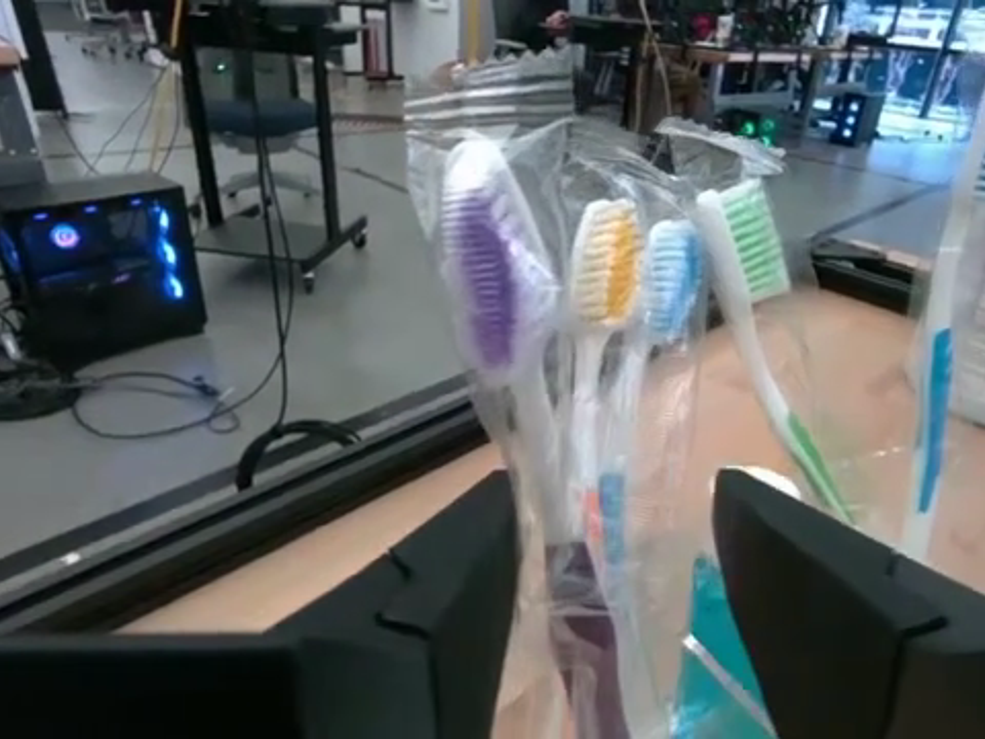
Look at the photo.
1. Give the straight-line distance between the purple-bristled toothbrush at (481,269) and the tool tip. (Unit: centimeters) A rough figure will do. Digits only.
4
